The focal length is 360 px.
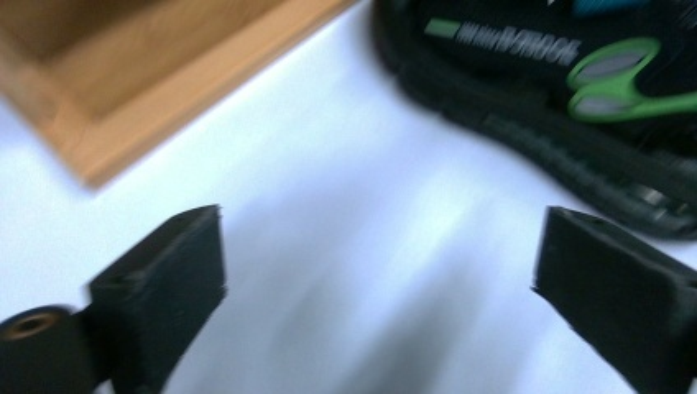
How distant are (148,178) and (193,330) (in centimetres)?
9.9

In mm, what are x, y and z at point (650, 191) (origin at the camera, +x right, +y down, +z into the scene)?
(113, -2, 133)

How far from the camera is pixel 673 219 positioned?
131 mm

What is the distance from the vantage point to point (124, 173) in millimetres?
153

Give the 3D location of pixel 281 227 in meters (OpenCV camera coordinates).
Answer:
(-0.027, 0.012, 0.145)

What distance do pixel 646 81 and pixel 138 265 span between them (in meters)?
0.15

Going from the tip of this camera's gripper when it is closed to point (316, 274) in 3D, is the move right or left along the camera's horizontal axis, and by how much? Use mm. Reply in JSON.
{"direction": "left", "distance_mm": 22}

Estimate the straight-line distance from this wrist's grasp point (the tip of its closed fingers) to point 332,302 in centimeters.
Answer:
4.1

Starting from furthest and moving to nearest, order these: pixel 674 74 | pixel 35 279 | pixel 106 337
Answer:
1. pixel 35 279
2. pixel 674 74
3. pixel 106 337

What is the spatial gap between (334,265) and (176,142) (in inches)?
3.57

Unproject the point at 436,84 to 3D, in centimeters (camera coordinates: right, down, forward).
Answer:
(4.0, -5.2, 16.3)

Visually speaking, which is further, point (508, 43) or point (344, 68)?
point (344, 68)

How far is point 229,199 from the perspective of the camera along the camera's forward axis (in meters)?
0.15

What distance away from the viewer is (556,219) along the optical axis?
8.6 centimetres

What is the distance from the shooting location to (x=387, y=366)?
12.6 cm

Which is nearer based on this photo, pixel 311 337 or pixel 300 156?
pixel 311 337

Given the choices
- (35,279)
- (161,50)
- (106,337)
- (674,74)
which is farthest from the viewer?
(161,50)

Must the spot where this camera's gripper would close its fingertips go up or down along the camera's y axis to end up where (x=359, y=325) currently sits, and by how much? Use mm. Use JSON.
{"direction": "down", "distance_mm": 40}

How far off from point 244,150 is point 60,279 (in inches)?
3.35

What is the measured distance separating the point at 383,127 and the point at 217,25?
4.13 inches

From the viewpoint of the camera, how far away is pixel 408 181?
157 millimetres

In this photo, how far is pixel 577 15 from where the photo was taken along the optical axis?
0.393ft

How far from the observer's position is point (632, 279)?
2.59 inches

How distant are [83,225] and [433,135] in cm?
15.4

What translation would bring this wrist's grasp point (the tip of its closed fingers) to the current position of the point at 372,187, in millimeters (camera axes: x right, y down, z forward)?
(1, -12, 42)

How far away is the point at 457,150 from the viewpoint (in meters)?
0.17
